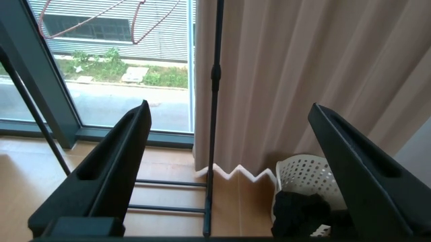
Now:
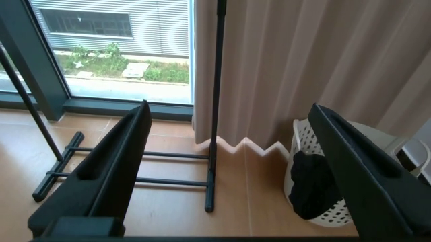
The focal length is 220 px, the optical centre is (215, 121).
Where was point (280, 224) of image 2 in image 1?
out of view
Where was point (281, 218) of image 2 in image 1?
hidden
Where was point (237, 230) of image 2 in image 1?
out of view
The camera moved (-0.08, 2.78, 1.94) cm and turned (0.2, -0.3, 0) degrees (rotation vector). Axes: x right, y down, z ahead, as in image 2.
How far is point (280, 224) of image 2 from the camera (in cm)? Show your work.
In image 1: out of view, so can't triangulate
Estimated depth ≈ 112.0 cm
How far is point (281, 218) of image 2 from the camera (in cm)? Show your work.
In image 1: hidden, so can't triangulate
Estimated depth ≈ 114.7 cm
